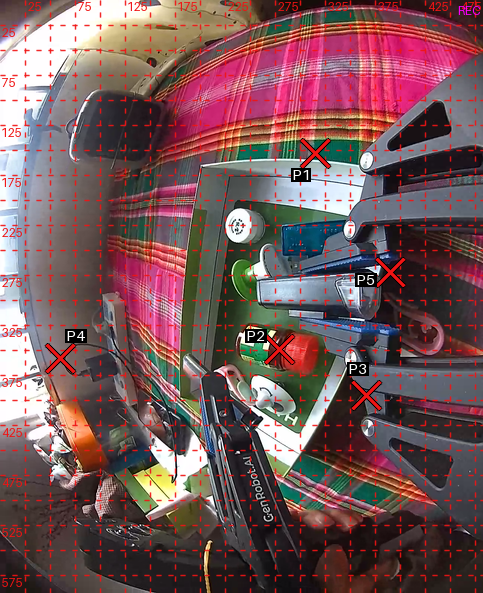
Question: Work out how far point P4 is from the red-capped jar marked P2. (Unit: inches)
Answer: ~23.4 in

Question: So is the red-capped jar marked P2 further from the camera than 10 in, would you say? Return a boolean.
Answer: False

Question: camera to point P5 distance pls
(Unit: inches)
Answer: ~5.0 in

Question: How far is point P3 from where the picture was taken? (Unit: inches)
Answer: ~2.8 in

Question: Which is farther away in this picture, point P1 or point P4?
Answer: Point P4

